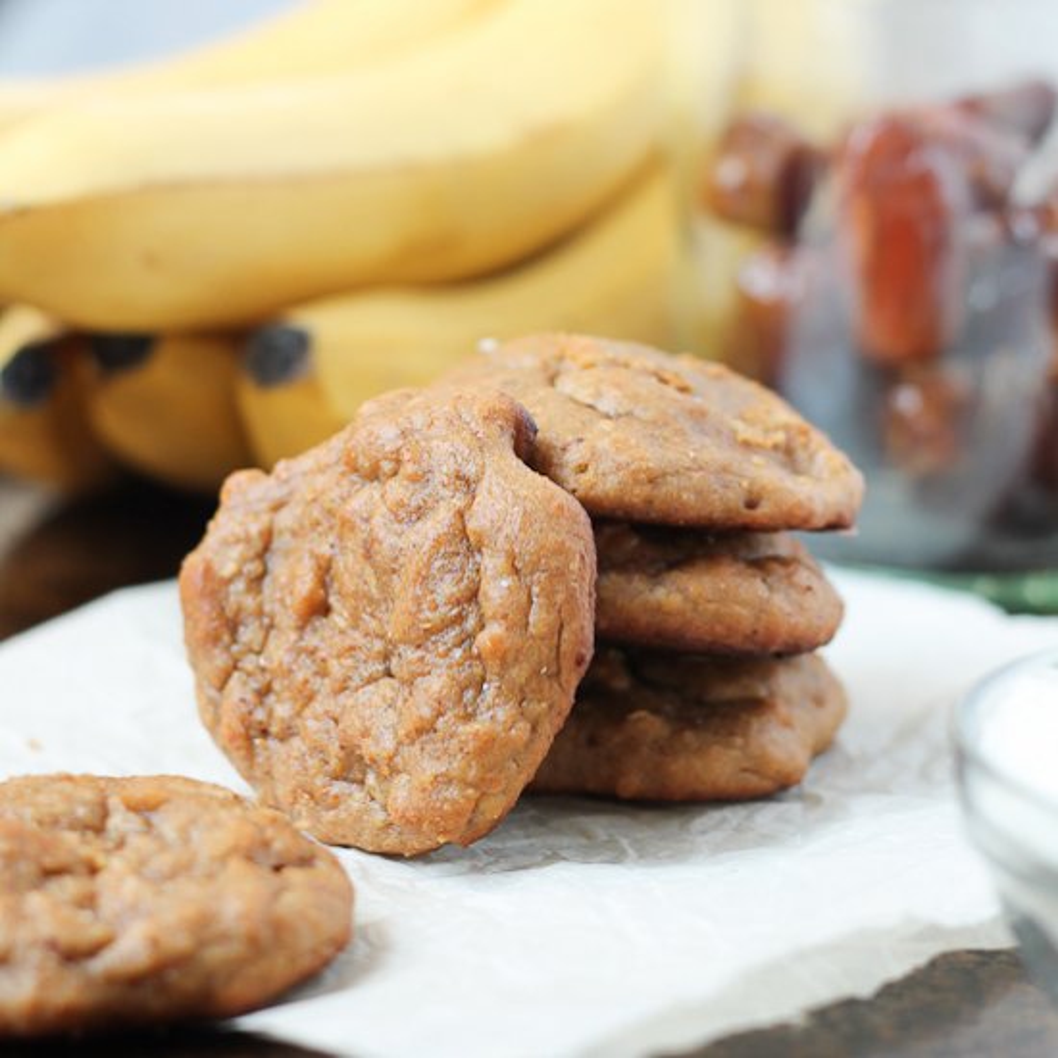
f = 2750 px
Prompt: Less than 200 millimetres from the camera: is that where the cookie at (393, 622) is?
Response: No.

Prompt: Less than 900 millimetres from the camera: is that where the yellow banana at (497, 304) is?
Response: Yes.

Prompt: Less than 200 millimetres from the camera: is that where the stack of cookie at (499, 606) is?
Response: No.

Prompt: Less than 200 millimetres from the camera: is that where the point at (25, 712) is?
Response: No.

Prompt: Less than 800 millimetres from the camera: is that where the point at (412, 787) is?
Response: Yes.

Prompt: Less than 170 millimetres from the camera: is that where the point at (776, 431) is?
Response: No.

